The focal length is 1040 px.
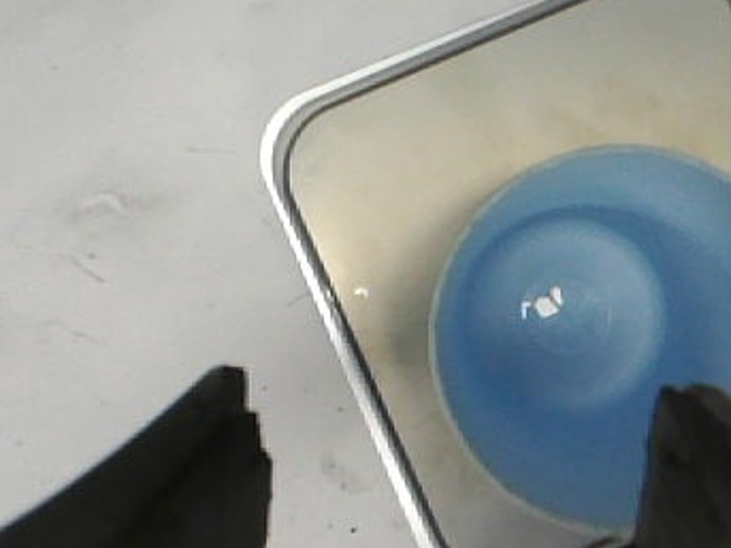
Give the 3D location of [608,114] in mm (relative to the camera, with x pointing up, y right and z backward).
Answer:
(44, 66, -279)

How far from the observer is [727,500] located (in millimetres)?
97

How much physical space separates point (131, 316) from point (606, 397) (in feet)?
0.470

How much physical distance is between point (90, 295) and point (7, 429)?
0.045m

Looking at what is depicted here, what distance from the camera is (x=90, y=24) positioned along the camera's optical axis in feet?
1.061

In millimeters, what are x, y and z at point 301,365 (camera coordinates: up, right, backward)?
(-27, -19, -320)

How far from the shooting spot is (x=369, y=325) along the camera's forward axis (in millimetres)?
283

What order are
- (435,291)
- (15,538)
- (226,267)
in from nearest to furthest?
(15,538) < (435,291) < (226,267)

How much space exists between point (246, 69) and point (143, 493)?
0.244 m

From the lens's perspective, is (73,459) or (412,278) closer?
(412,278)

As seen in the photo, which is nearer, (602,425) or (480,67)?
(602,425)

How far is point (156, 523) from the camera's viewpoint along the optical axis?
0.090 meters

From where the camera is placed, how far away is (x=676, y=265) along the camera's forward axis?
260 millimetres

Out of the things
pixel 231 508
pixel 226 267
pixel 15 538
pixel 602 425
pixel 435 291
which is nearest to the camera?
pixel 15 538

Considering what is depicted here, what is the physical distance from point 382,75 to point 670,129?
0.263 feet

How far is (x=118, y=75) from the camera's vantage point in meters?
0.323

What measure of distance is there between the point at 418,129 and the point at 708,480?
0.189 m

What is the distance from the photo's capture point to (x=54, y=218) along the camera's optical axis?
0.324 metres

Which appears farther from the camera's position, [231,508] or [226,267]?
[226,267]

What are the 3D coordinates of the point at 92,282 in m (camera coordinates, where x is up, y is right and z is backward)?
(-0.002, -0.080, -0.323)

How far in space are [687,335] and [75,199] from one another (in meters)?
0.183

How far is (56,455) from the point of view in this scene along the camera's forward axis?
12.72 inches

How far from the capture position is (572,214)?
0.892 ft
